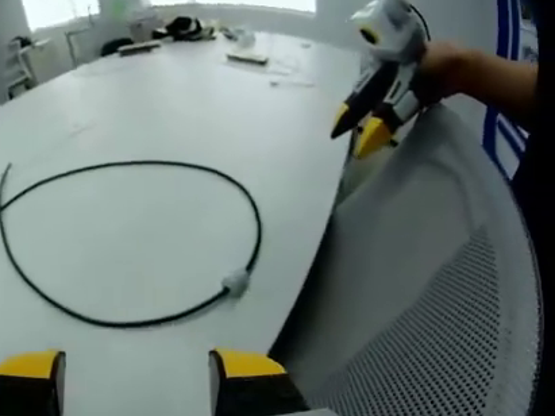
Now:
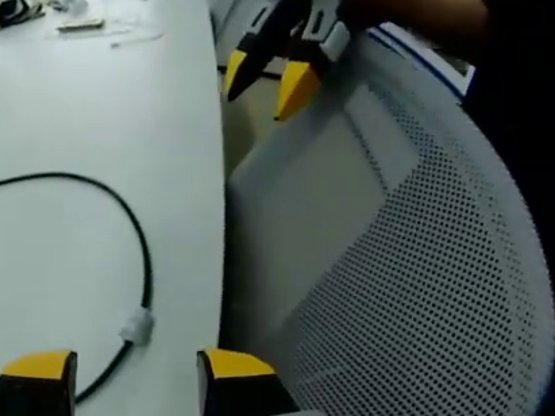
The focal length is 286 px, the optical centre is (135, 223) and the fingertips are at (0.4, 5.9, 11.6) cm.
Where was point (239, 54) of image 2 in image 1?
[343, 107]
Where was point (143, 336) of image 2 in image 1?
[239, 290]
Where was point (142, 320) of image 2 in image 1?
[242, 278]
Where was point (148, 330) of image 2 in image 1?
[244, 287]
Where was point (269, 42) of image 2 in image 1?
[366, 101]
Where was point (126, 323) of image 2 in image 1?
[228, 274]
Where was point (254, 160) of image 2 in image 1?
[357, 197]
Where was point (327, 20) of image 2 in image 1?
[401, 89]
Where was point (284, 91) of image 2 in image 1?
[362, 139]
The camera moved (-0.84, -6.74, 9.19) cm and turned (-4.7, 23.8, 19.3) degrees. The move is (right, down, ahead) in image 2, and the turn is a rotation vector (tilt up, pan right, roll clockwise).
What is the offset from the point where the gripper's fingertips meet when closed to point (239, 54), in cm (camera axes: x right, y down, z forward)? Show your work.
Match in image 1: (343, 107)
Lens distortion: too large to triangulate
Depth by eye ~ 20.9 cm
Right of the camera ~ 9.2 cm
Down from the camera ~ -15.0 cm
Offset = (right, down, depth) - fingertips = (9.2, -15.0, 20.9) - (0.4, 5.9, 11.6) = (8.8, -20.9, 9.3) cm
Between the fingers? no
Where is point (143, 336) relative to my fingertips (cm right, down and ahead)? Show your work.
Match in image 1: (239, 290)
Lens distortion: small
Corrected for the turn = (239, 290) rotated by (4.7, -23.8, -19.3) degrees = (128, 246)
Disparity in y = 246 - 336 = -90 px
Pixels from centre = 246 - 223 = 23 px
Depth = (focal length * move down - pixels from centre * move ahead) / disparity = (286 * (-6.74) - 23 * 9.19) / (-90) = (-1927.64 - 211.37) / (-90) = -2139.01 / (-90) = 23.8 cm
Right of the camera ~ 0.7 cm
Down from the camera ~ 10.0 cm
Offset = (right, down, depth) - fingertips = (0.7, 10.0, 23.8) - (0.4, 5.9, 11.6) = (0.3, 4.1, 12.2) cm
Between the fingers? no
